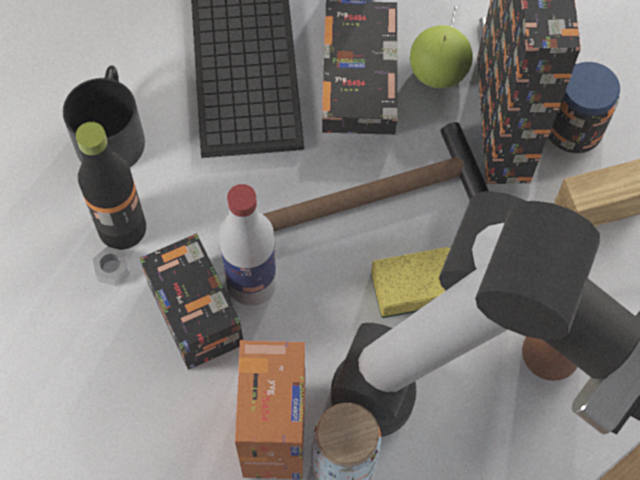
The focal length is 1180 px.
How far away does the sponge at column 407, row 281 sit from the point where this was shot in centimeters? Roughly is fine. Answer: Roughly 138 cm.
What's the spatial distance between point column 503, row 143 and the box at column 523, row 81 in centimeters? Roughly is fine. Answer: The distance is about 14 cm.
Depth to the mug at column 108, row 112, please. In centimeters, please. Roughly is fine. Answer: Estimated at 150 cm.
